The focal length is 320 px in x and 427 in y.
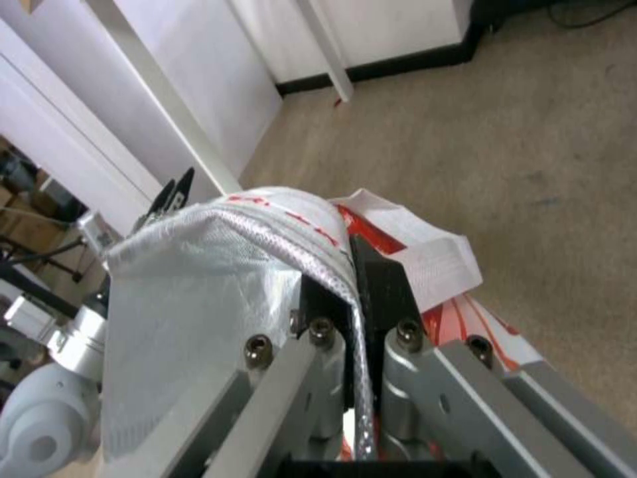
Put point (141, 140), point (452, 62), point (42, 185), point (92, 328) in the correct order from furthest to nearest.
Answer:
point (42, 185) → point (141, 140) → point (452, 62) → point (92, 328)

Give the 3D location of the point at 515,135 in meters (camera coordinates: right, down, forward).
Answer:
(0.457, -0.184, 0.736)

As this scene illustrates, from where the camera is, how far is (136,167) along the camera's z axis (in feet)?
3.751

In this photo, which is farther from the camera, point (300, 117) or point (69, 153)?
point (300, 117)

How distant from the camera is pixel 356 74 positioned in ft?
3.990

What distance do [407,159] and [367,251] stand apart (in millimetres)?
827

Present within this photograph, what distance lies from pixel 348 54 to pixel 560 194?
79.9 cm

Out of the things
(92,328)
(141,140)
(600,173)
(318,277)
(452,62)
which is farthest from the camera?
(141,140)

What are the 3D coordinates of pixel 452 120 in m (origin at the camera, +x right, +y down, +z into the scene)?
(0.366, -0.246, 0.871)

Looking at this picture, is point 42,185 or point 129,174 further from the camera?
point 42,185

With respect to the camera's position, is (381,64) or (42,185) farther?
(42,185)

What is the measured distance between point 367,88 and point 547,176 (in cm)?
68.0

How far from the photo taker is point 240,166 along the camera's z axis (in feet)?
4.738

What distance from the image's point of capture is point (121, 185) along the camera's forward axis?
3.642 feet

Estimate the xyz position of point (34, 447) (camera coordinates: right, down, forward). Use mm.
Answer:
(-299, 163, 340)

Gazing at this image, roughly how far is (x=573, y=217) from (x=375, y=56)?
0.750m

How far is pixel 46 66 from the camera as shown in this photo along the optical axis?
955 mm

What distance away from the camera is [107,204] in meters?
1.194

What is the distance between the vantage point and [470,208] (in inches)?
28.19

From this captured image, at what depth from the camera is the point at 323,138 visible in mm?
1198

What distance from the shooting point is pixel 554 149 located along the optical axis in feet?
2.186

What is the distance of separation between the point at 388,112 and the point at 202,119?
2.441ft

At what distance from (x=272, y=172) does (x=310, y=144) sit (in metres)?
0.188
